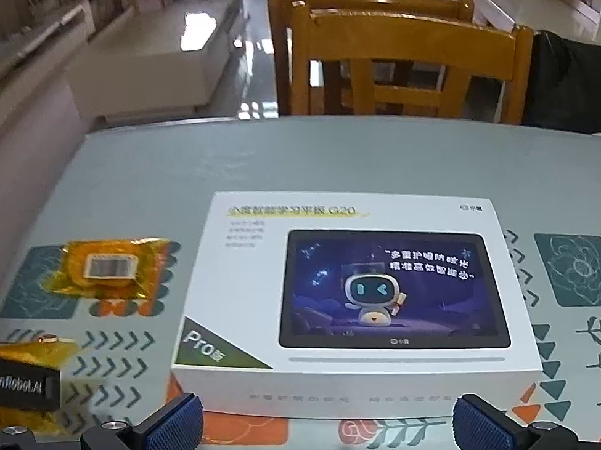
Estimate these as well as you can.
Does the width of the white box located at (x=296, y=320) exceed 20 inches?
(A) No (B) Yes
A
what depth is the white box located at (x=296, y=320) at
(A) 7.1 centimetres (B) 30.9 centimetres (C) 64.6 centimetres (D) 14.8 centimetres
B
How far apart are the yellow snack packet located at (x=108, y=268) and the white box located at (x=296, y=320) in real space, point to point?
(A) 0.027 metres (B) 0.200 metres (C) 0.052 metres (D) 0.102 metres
B
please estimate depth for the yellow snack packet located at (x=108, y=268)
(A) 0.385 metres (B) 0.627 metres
A
